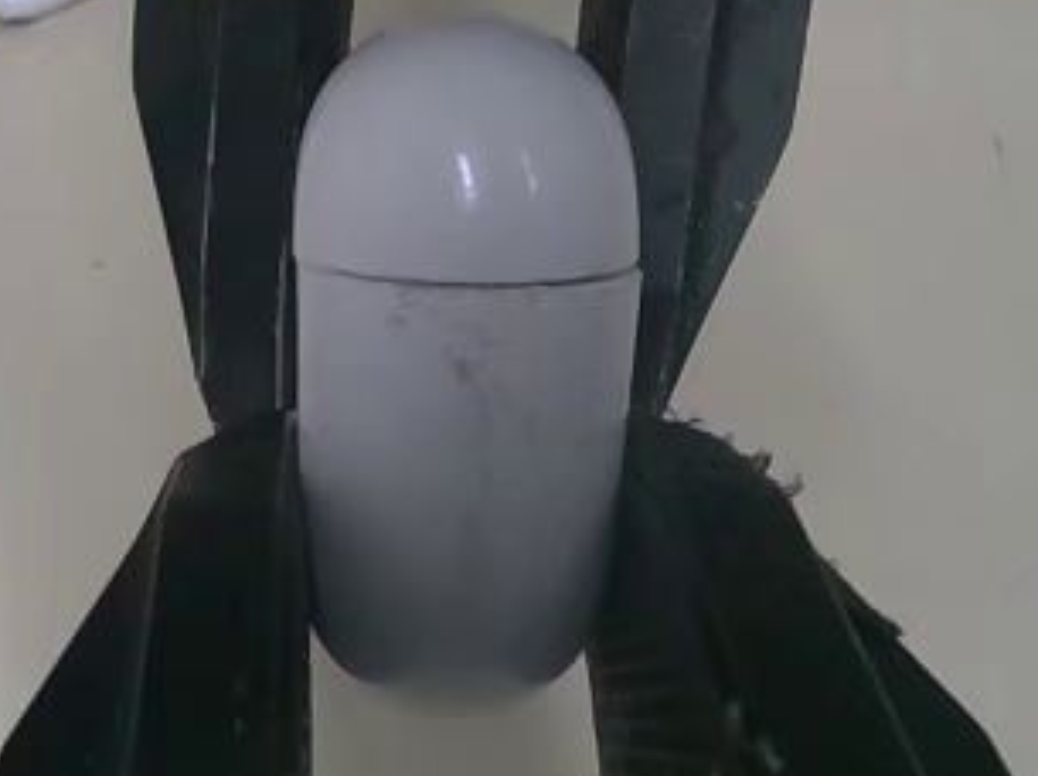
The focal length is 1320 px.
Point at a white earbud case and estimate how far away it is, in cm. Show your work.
Pixel: (464, 386)
Edges: (463, 22), (476, 689)
Span in the image = √((476 - 463)² + (689 - 22)²) = 667 px
Actual span ≈ 4.1 cm
Depth = focal length · actual span / span in the image = 1320 · 4.1 / 667 = 8.1 cm
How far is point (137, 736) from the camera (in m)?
0.065
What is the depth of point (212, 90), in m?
0.103
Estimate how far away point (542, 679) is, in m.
0.082
